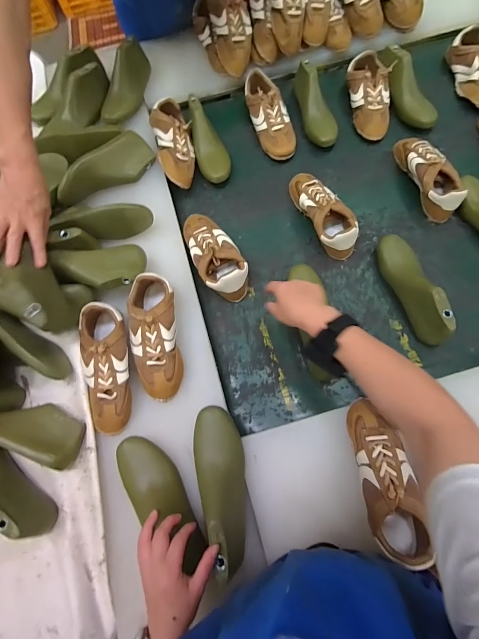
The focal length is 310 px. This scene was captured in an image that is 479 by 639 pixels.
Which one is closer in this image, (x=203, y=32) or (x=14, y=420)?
(x=14, y=420)

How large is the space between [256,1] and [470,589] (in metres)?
1.106

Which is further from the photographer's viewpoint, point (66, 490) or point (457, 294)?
point (457, 294)

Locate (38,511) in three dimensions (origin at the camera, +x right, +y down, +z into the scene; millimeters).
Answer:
(-319, 305, 497)

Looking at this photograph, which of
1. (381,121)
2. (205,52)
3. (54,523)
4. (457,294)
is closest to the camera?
(54,523)

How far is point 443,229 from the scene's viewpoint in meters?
0.694

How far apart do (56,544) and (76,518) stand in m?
0.042

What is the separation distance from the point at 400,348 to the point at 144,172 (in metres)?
0.679

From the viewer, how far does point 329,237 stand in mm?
637

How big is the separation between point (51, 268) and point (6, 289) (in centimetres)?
8.4

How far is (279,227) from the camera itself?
2.352ft

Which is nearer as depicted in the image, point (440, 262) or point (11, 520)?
point (11, 520)

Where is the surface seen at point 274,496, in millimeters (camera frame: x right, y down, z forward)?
(56, 284, 501)

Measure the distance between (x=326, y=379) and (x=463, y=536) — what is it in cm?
38.6

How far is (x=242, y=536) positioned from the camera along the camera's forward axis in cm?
46.8

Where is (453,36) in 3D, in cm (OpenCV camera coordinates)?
(56.2, -74.2, 81.9)

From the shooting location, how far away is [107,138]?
0.691m

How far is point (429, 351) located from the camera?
60.7 cm

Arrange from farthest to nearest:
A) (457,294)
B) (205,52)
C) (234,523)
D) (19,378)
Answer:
(205,52) → (457,294) → (19,378) → (234,523)

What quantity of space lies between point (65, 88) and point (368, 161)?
0.758 m

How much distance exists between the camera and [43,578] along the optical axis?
1.604ft

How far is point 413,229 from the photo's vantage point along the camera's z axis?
27.30 inches

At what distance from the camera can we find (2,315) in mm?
603
